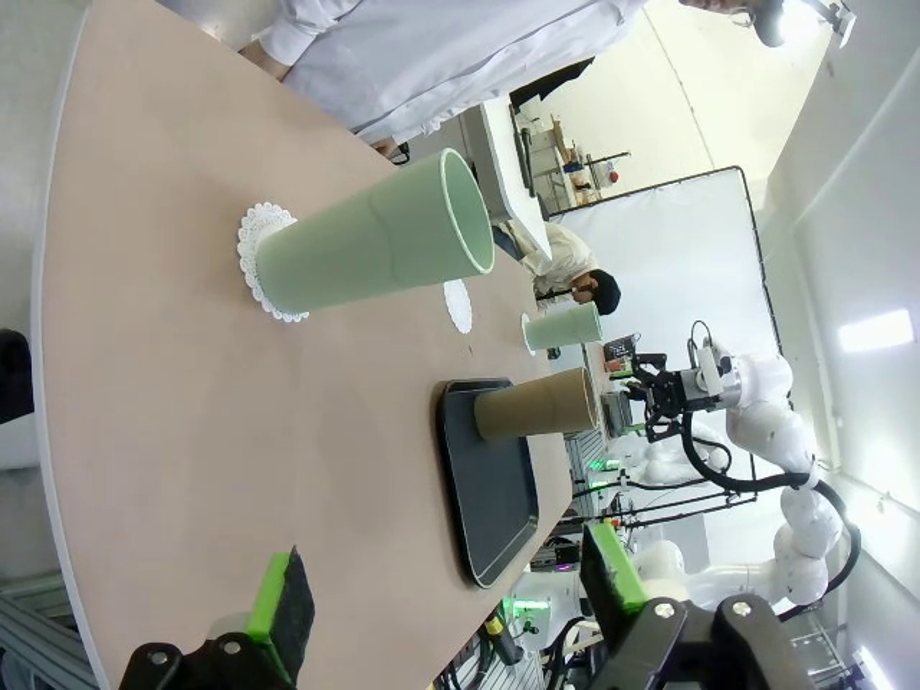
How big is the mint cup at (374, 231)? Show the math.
Actual size ~ 17.2 cm
Opposite edges: (256, 257), (485, 207)
Size in pixels = sqrt((485 - 256)**2 + (257 - 207)**2) = 234 px
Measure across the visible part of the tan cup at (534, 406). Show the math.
Actual size ~ 6.9 cm
Opposite edges: (530, 382), (540, 433)
Size in pixels = sqrt((540 - 530)**2 + (433 - 382)**2) = 52 px
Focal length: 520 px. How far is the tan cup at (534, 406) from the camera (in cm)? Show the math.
Depth = focal length * actual size / size in pixels = 520 * 6.9 / 52 = 69.0 cm
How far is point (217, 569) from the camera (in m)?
0.270
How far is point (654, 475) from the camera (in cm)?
243.1
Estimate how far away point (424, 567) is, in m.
0.499
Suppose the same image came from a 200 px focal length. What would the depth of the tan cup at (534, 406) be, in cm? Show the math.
Depth = focal length * actual size / size in pixels = 200 * 6.9 / 52 = 26.5 cm
